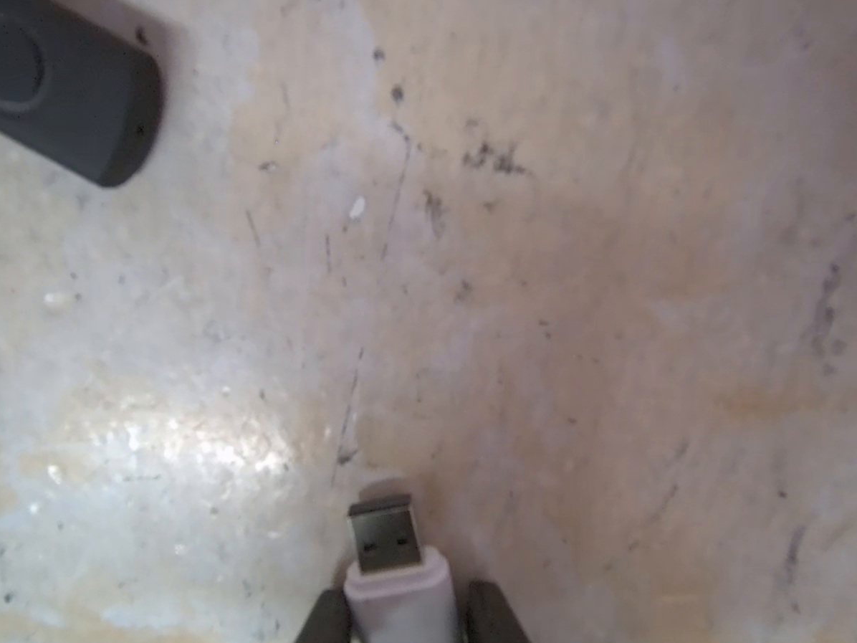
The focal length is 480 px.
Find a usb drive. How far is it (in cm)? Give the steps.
Pixel: (410, 637)
Edges: (360, 638), (458, 617)
Span in the image = √((458 - 360)² + (638 - 617)²) = 100 px
Actual span ≈ 1.9 cm
Distance = focal length × actual span / span in the image = 480 × 1.9 / 100 = 9.1 cm
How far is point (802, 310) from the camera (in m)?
0.08
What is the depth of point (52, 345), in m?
0.08
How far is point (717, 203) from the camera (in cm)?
7.6
